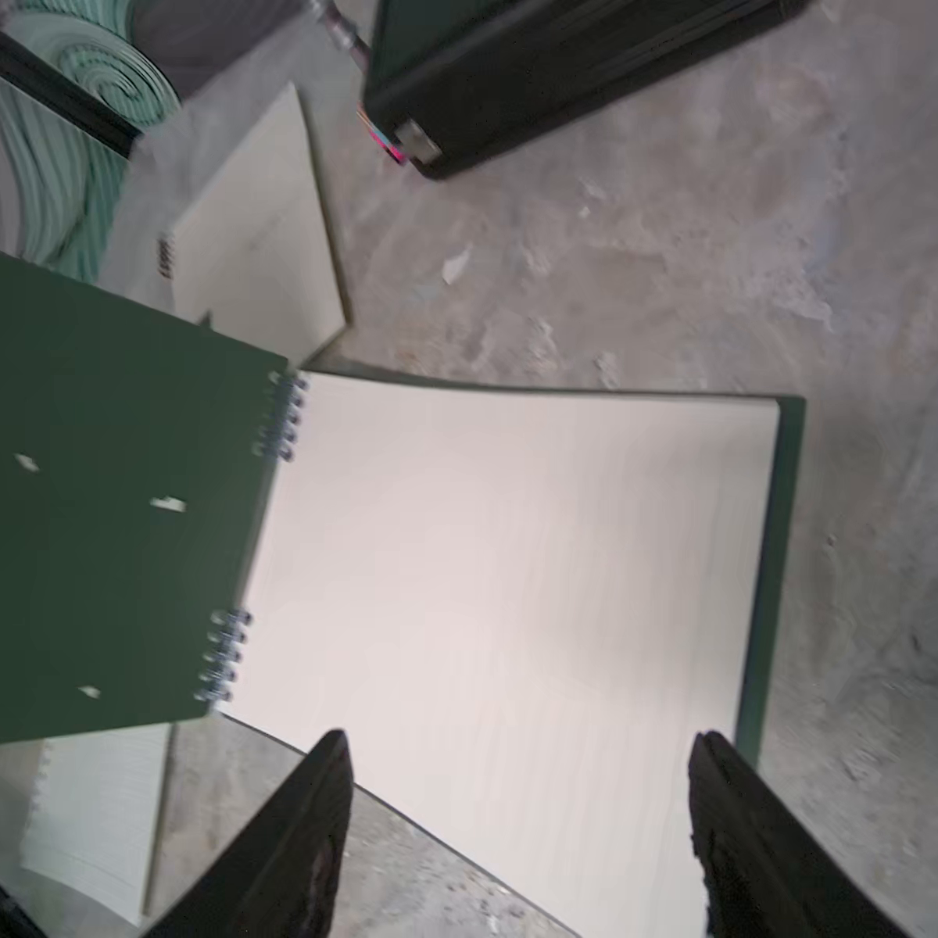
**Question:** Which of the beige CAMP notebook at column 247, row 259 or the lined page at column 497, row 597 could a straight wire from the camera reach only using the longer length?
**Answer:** The beige CAMP notebook.

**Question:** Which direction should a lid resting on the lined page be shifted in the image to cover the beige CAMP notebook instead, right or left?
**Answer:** Left.

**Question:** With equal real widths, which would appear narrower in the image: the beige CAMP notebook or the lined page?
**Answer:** The beige CAMP notebook.

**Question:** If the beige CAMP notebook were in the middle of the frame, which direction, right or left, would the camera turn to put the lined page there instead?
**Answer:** Right.

